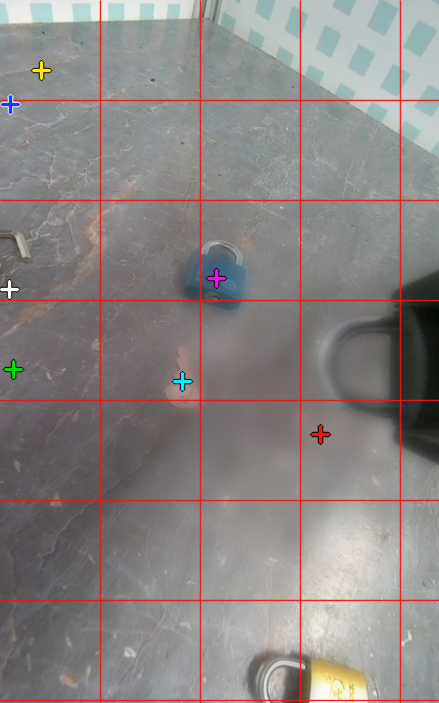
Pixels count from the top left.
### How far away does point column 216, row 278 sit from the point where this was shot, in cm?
24.3

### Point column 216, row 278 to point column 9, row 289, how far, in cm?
12.3

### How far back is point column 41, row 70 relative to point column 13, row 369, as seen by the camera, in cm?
18.3

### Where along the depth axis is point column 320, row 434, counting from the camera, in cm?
21.0

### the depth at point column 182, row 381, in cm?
20.4

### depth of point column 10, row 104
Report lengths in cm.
32.1

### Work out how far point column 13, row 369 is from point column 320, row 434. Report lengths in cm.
17.0

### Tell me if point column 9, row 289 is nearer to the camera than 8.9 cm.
No

